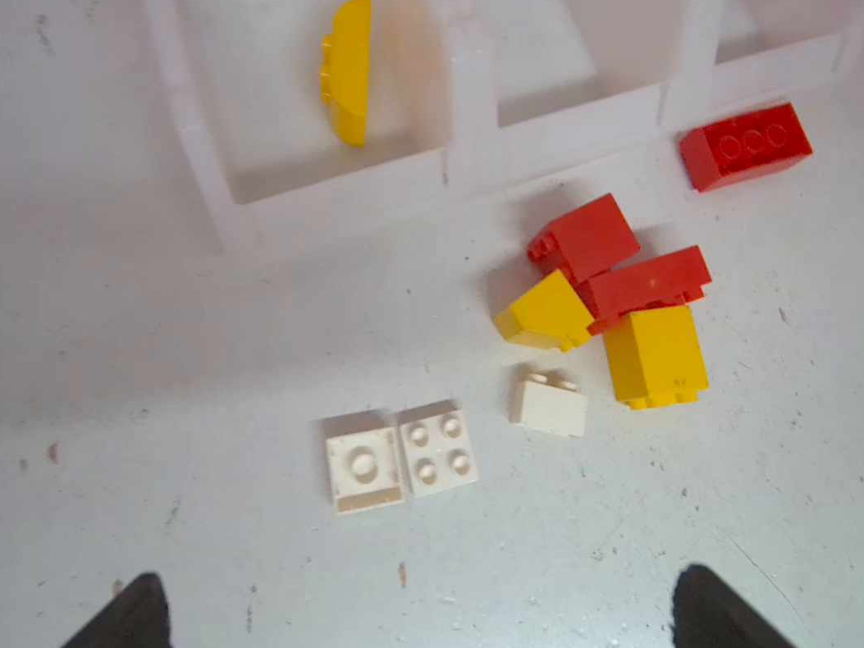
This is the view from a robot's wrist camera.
Which side of the legos do I nudge, right or left, so it ends up closer to the middle of the image?
1: right
2: left
Answer:
1
With y pointing up, when moving the mouse from the flat brick at 744,144 to the legos, is the vertical offset negative or positive?
1: negative
2: positive
Answer:
1
